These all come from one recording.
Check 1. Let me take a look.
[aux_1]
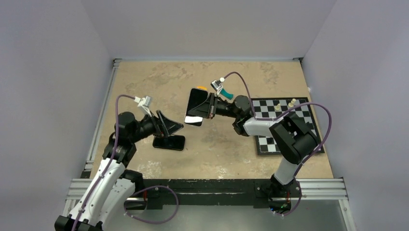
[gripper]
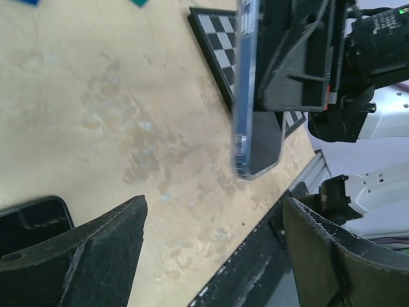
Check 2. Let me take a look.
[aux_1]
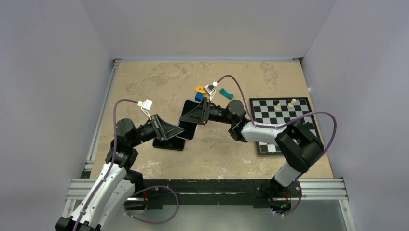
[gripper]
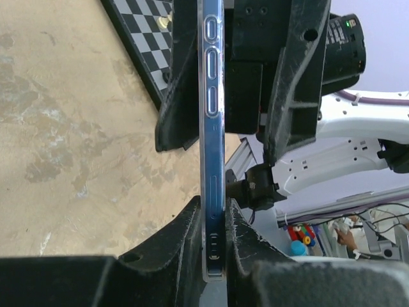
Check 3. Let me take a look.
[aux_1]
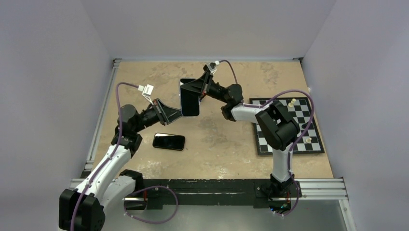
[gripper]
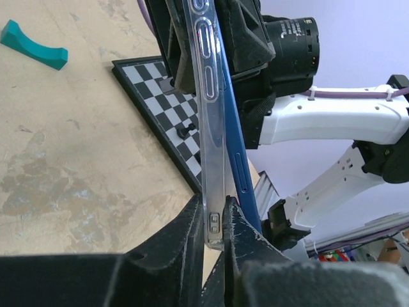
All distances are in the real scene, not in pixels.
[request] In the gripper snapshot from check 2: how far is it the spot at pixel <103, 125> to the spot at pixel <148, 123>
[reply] 9.9 centimeters.
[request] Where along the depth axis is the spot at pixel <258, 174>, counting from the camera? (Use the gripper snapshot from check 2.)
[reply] 55.3 centimeters.
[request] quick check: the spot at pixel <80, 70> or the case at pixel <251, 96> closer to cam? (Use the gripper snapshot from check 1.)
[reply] The case at pixel <251, 96>.
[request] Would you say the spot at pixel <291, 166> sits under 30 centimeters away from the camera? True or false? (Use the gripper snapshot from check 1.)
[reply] False.
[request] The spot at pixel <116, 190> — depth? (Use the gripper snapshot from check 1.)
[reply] 33.8 centimeters.
